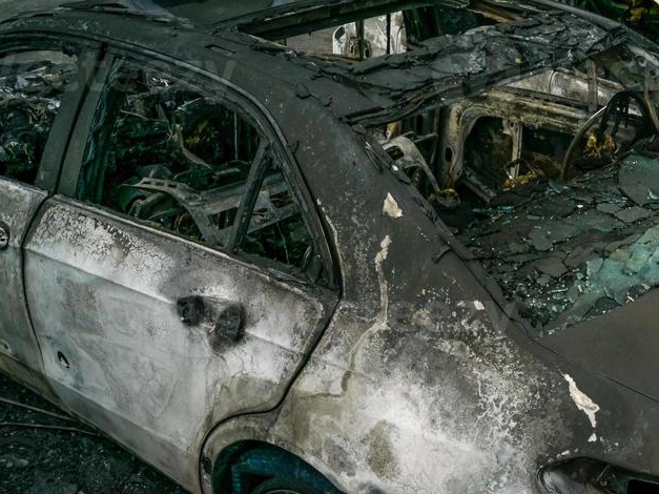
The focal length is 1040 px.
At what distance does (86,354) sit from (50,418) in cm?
93

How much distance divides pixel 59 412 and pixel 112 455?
338 mm

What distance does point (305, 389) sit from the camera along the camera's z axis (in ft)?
8.64

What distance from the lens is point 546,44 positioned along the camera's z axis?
329 centimetres

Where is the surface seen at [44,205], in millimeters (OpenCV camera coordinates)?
(-879, -122, 3411)

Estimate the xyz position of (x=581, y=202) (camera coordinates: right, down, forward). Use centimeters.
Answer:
(74, -13, 301)

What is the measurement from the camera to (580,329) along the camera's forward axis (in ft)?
7.85

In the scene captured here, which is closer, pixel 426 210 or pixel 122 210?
pixel 426 210

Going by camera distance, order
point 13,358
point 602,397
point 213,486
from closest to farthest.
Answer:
point 602,397 → point 213,486 → point 13,358

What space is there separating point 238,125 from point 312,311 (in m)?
1.42

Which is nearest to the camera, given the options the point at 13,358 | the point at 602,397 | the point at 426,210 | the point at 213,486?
the point at 602,397

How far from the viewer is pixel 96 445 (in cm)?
399

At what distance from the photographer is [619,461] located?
7.04ft

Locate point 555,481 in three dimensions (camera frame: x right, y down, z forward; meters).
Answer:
(0.50, 0.52, 2.22)

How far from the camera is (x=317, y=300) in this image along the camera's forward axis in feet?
8.77

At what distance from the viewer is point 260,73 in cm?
294

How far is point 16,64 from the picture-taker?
4983 mm

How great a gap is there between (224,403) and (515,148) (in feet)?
5.11

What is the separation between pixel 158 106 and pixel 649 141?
77.0 inches

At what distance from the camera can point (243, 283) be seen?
2835 mm

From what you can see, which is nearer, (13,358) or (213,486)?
(213,486)

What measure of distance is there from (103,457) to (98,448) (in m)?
0.06

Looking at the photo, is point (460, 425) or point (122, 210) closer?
point (460, 425)
